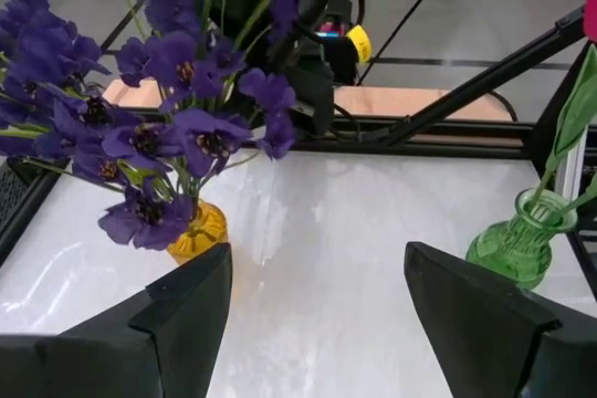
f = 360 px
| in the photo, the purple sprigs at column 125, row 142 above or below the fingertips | Above |
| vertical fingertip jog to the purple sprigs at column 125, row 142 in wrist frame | Up: 1.1 inches |
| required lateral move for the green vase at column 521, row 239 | Right |
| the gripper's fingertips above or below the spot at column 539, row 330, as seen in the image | Above |
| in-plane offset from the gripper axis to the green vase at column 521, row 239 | Right: 8.5 inches / down: 3.7 inches |
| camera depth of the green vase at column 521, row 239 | 13.4 inches |
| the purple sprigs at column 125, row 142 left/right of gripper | Left |
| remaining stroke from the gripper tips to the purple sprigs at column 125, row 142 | 2.3 inches |
